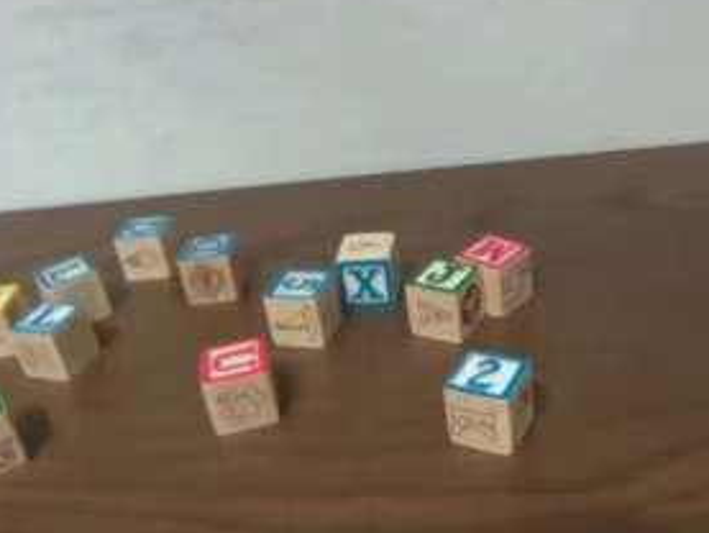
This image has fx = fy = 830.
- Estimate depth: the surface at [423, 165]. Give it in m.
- 0.621 m.
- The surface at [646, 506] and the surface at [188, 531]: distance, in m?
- 0.182 m.
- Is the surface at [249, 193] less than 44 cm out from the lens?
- No.
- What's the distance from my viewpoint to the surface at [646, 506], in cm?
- 30.8 cm.
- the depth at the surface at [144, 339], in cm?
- 47.4 cm.
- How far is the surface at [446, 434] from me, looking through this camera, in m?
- 0.363 m.
